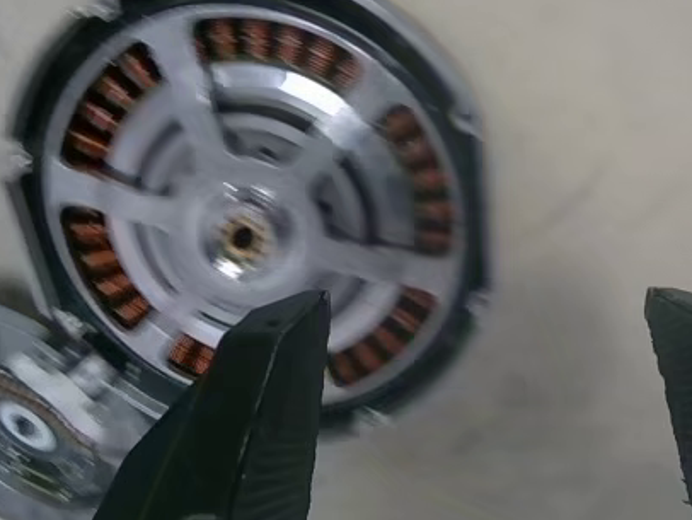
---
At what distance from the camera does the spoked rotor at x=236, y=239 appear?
About 0.125 m.

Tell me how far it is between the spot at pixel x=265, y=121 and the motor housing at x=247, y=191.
approx 0.013 m

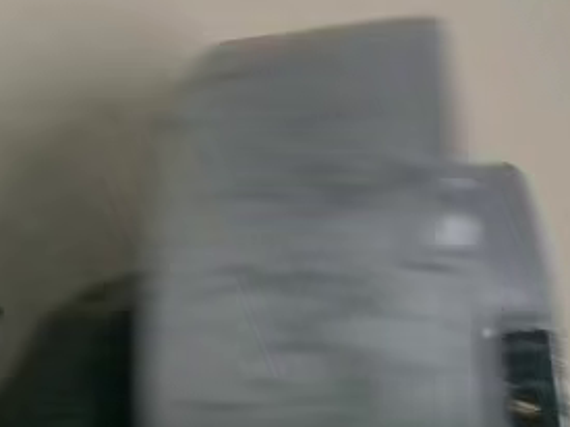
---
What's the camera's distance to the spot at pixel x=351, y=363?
The spot at pixel x=351, y=363 sits about 0.064 m away.

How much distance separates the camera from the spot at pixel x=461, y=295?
Its depth is about 0.064 m.

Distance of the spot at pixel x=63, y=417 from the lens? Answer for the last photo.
Roughly 0.066 m from the viewpoint.

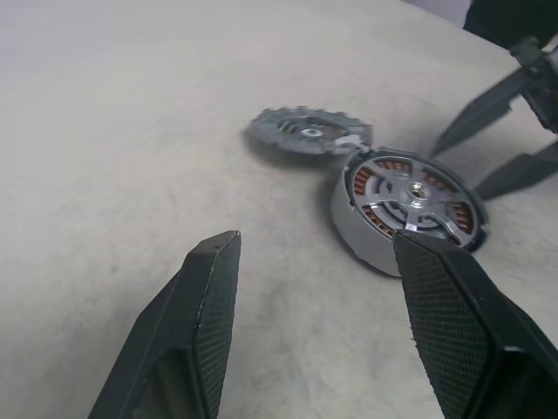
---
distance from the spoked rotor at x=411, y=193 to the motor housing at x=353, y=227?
0.046 m or so.

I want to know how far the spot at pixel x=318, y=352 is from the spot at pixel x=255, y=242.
About 0.067 m apart.

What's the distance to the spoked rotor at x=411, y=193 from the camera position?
Around 0.207 m.

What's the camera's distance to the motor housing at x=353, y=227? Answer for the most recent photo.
About 0.190 m from the camera.

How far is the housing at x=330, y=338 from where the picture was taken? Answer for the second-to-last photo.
Close to 0.064 m.

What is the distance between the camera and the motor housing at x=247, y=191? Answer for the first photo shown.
Maybe 0.122 m.

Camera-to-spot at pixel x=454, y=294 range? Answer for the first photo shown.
That's 0.124 m.

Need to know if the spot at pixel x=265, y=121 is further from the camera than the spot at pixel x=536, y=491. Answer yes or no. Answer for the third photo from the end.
No.

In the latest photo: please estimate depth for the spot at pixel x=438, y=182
The depth is 0.219 m.

